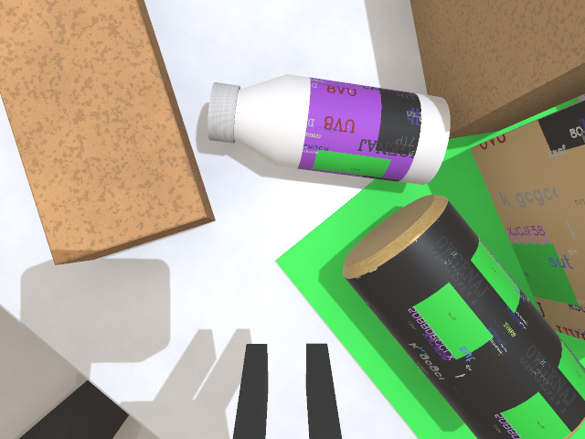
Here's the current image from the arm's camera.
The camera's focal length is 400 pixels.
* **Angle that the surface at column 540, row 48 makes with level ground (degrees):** 90
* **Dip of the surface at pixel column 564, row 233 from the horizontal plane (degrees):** 90
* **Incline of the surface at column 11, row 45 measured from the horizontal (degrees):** 0
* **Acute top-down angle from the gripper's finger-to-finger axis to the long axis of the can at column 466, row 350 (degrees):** 51
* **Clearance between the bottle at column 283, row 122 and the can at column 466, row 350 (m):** 0.008
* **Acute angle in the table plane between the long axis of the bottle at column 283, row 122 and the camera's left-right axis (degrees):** 6
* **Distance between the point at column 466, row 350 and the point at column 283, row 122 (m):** 0.135
